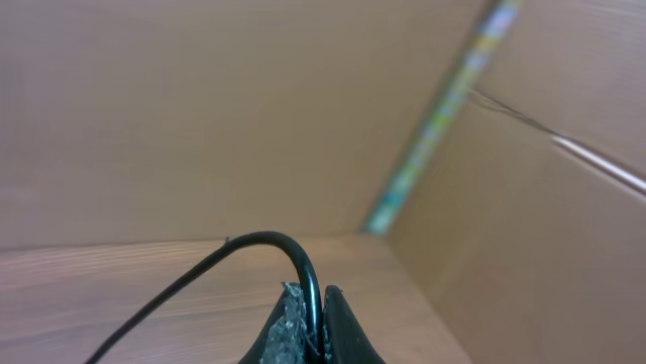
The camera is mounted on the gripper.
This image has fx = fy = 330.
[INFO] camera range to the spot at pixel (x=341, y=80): 56.9 cm
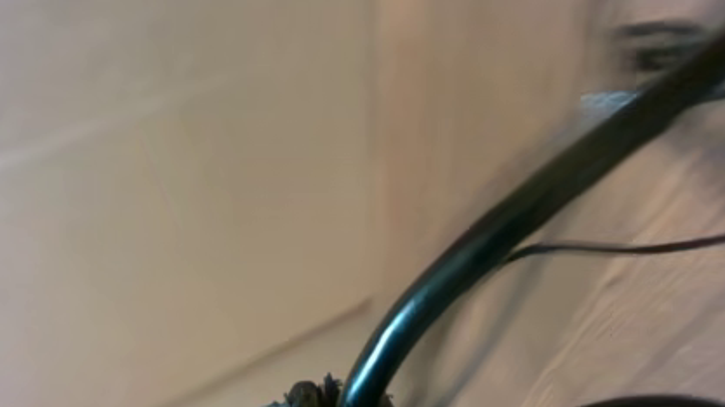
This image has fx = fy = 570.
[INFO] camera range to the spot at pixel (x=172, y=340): 92.0 cm
